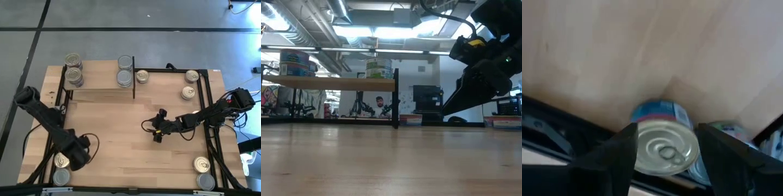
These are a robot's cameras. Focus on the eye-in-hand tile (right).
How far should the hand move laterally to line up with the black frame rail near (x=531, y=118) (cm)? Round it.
15 left
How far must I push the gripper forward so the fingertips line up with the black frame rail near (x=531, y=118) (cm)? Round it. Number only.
10
